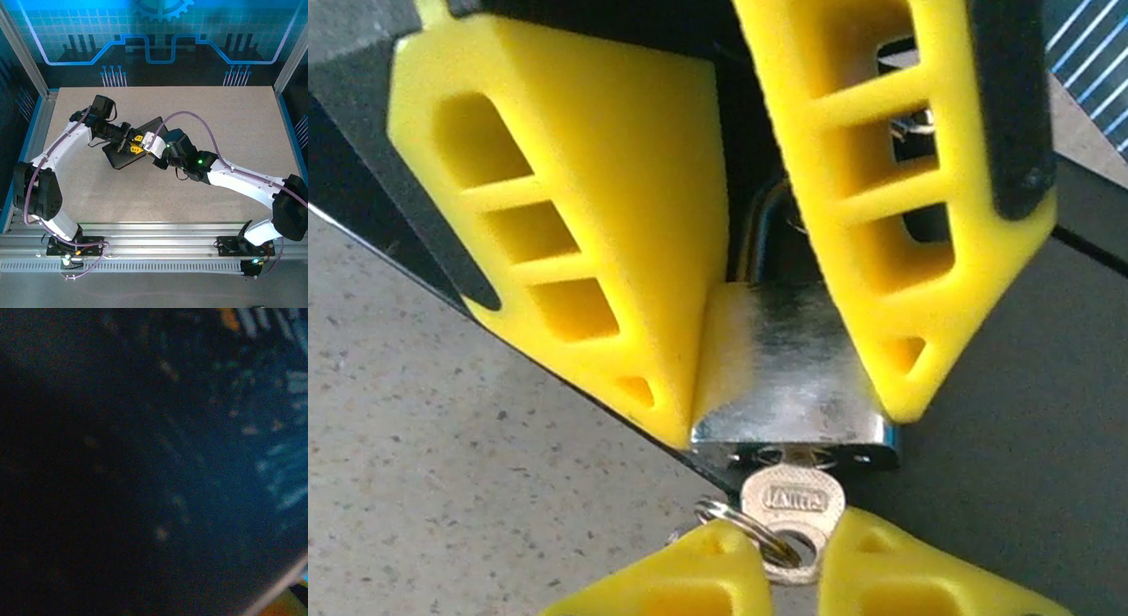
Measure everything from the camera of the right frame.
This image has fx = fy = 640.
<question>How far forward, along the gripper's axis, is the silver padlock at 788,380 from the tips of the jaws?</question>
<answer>About 0.008 meters.</answer>
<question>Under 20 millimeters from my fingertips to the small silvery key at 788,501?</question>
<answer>Yes.</answer>
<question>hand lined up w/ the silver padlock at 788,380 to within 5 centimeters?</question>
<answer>Yes.</answer>
